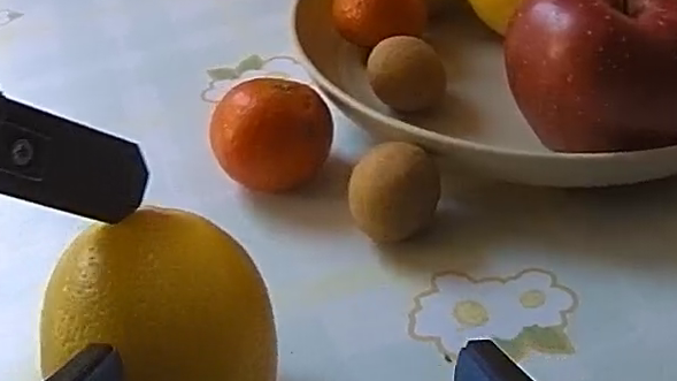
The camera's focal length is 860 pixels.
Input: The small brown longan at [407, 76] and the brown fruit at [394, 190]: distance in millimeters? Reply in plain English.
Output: About 60 mm.
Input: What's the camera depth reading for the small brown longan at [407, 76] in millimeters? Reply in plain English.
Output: I'd say 290 mm.
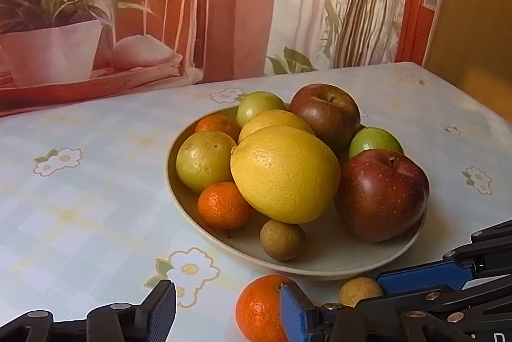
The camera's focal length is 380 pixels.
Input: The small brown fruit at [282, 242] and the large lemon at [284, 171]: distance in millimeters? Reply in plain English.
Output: About 46 mm.
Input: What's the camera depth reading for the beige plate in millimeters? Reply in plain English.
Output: I'd say 240 mm.
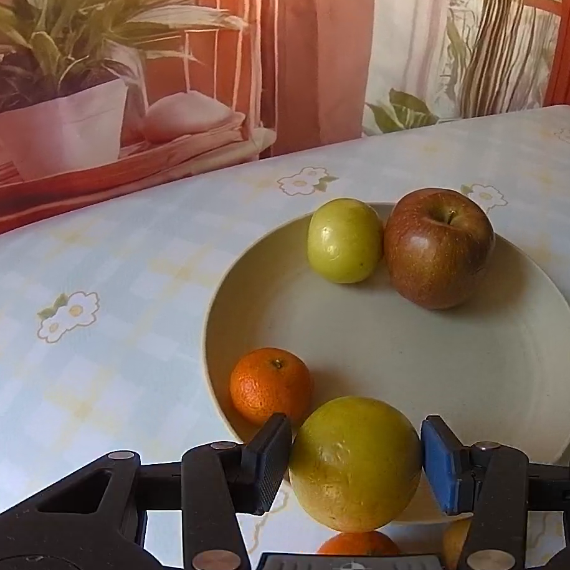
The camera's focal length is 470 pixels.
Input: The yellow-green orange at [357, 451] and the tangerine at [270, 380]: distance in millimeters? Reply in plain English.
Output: About 72 mm.
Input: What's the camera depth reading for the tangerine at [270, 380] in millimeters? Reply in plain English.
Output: I'd say 194 mm.
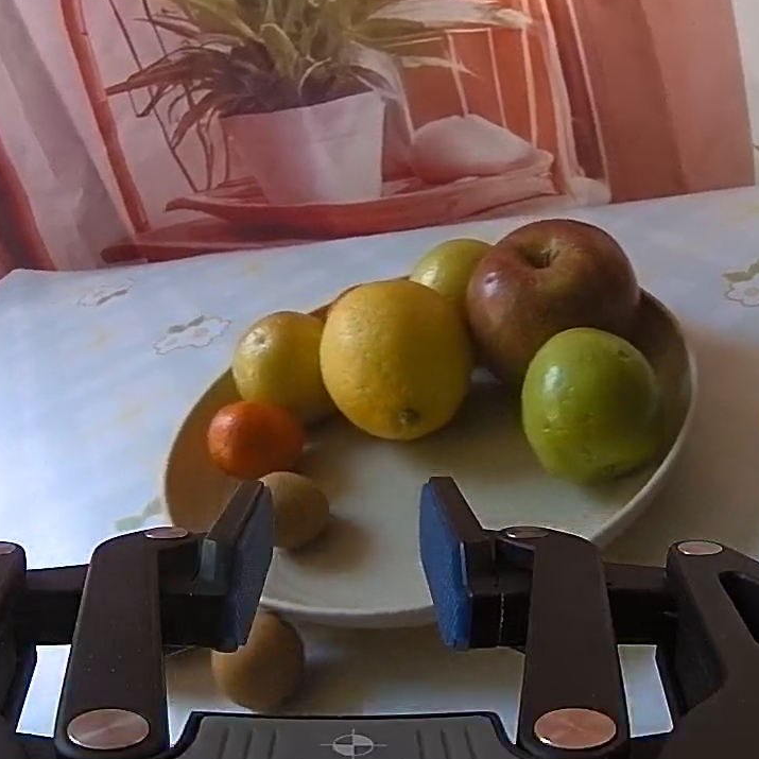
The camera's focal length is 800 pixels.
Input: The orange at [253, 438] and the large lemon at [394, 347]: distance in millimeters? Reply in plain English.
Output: About 62 mm.
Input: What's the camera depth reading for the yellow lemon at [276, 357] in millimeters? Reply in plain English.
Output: I'd say 307 mm.
